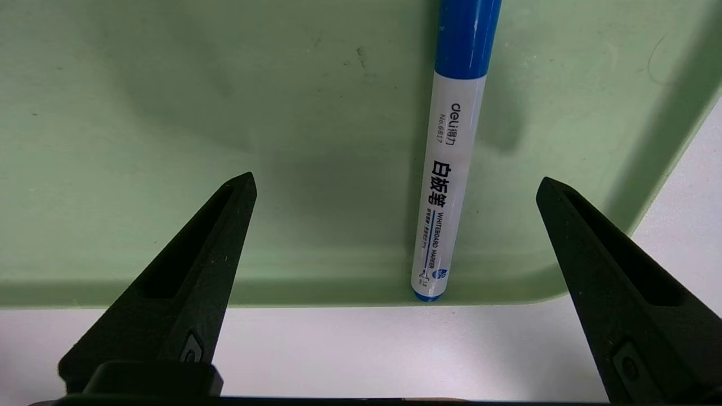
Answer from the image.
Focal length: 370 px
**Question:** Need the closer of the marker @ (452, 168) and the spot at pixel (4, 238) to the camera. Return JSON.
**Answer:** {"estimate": "marker @ (452, 168)"}

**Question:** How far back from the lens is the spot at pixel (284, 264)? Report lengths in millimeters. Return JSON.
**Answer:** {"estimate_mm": 180}

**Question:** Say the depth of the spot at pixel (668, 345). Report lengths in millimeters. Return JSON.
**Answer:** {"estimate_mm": 69}

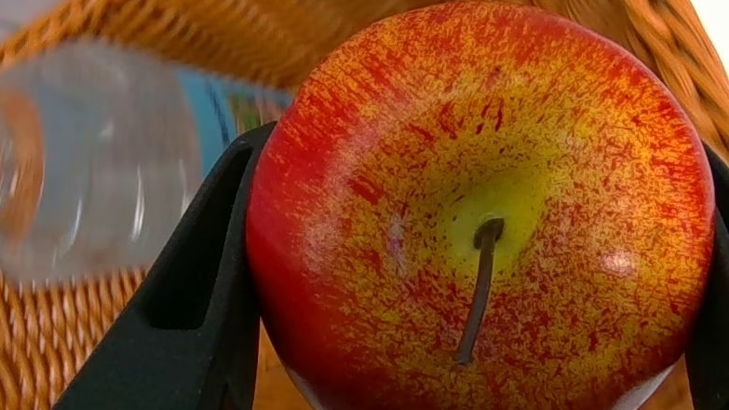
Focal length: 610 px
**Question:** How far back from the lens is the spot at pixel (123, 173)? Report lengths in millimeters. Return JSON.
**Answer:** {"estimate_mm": 143}

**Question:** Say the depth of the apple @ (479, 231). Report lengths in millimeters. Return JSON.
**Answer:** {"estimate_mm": 85}

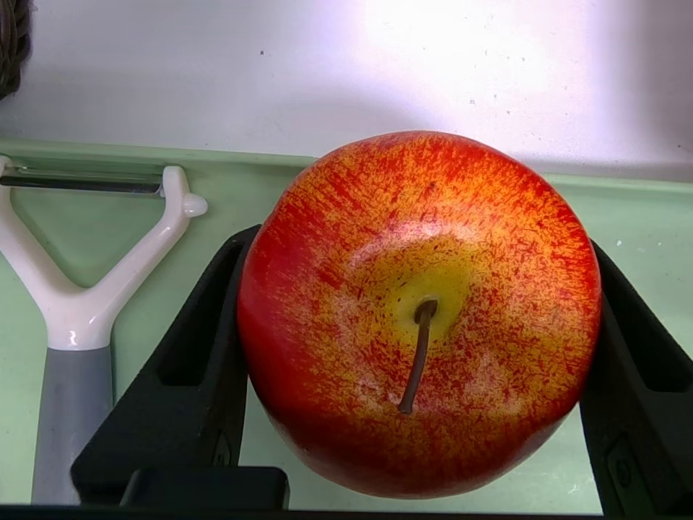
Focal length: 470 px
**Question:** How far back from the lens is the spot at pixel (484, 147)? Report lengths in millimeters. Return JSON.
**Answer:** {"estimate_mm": 92}

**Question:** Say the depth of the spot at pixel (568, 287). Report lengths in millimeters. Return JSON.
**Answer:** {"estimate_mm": 86}

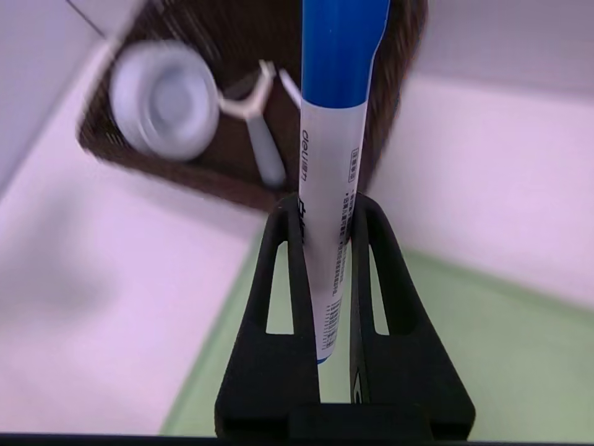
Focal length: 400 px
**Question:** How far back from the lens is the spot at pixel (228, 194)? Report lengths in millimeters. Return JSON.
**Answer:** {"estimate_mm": 327}

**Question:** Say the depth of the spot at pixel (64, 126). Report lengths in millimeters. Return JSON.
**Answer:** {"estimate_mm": 595}

